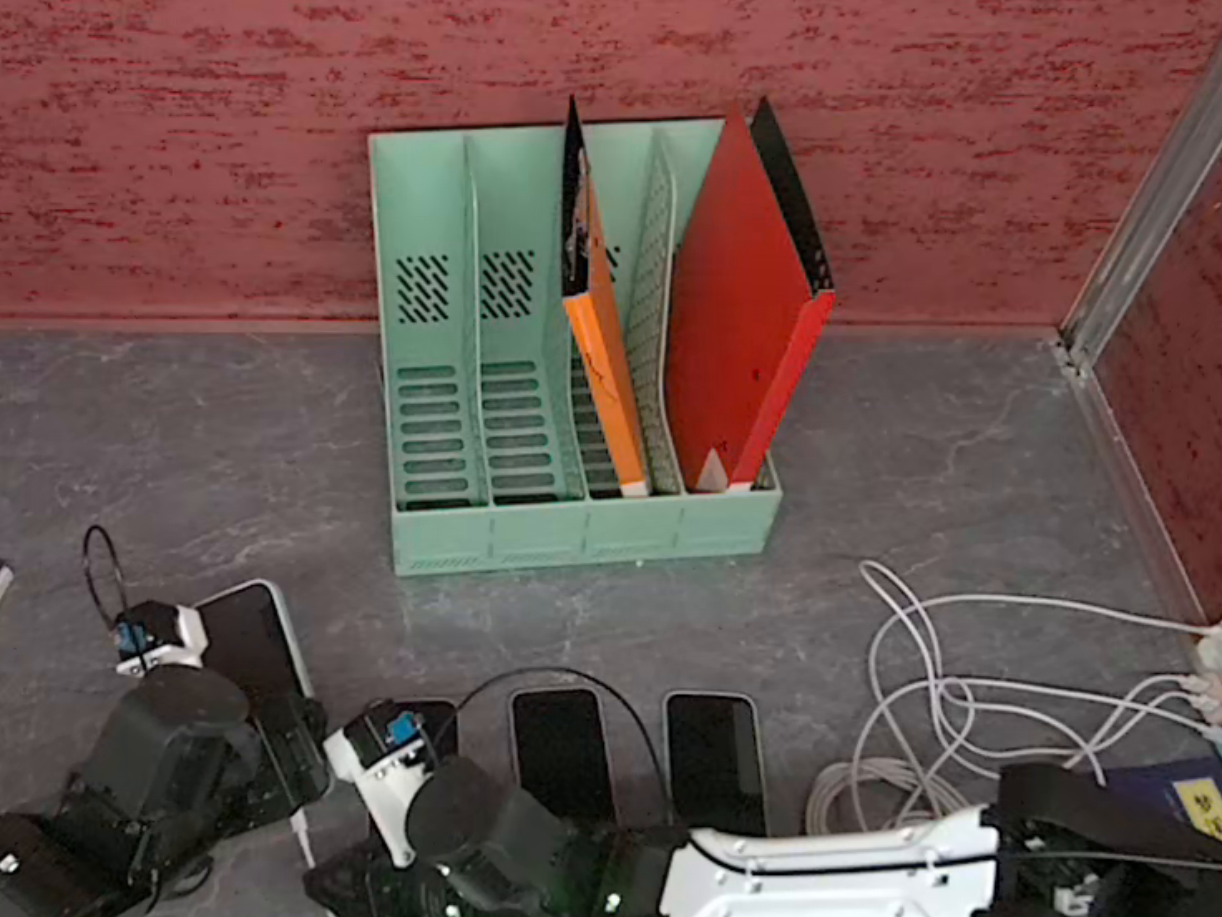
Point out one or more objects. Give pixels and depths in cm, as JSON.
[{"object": "orange folder", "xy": [586, 291], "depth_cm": 82.9}, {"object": "grey patterned folder", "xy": [658, 201], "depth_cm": 104.9}, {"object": "red folder", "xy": [741, 367], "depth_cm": 92.5}, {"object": "green file organizer", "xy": [500, 459], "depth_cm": 112.8}]
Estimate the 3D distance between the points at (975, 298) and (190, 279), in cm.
81.0
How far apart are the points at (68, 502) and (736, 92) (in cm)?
70.1
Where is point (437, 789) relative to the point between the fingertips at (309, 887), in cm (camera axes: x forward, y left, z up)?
-13.9, -8.7, 10.5
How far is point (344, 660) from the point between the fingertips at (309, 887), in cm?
23.1
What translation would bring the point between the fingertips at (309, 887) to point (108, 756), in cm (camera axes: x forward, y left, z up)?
-20.8, 7.2, 14.2
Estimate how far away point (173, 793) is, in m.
0.60
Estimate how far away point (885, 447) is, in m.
1.15
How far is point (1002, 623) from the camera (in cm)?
102.6
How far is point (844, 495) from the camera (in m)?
1.11
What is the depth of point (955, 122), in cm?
107.5
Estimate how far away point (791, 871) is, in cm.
56.0
